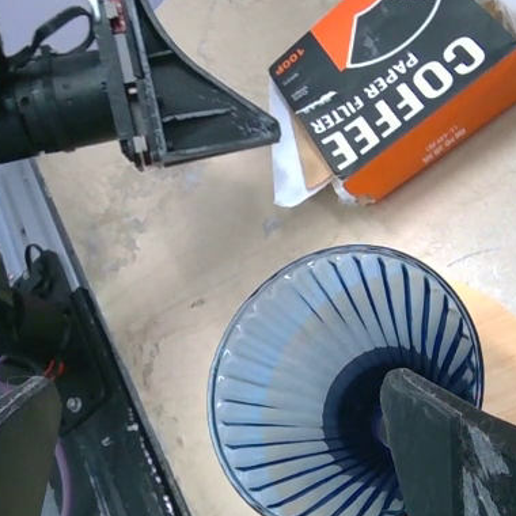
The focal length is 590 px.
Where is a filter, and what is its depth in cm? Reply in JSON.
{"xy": [357, 315], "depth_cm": 22.3}
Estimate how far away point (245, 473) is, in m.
0.205
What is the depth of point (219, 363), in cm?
21.6
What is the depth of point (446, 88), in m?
0.361
